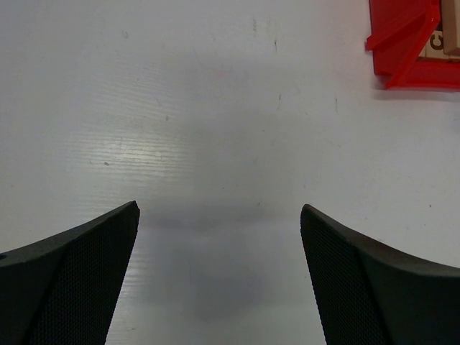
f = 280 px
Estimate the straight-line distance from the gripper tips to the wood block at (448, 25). Approx. 0.320 m
